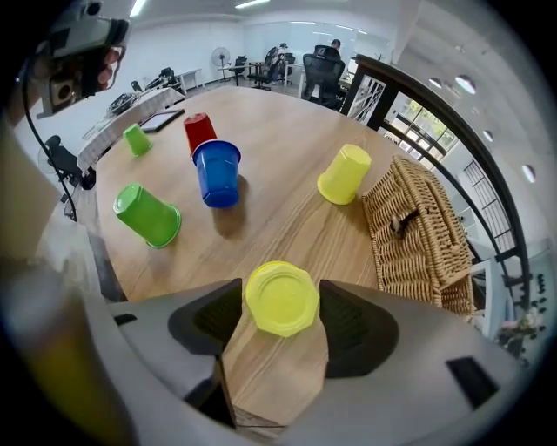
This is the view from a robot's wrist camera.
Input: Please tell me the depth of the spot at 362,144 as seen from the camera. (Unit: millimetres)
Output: ~331 mm.
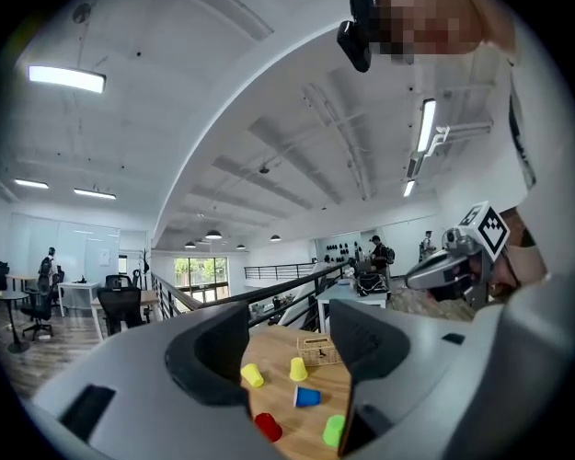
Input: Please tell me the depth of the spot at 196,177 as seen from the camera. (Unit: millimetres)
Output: ~1307 mm.
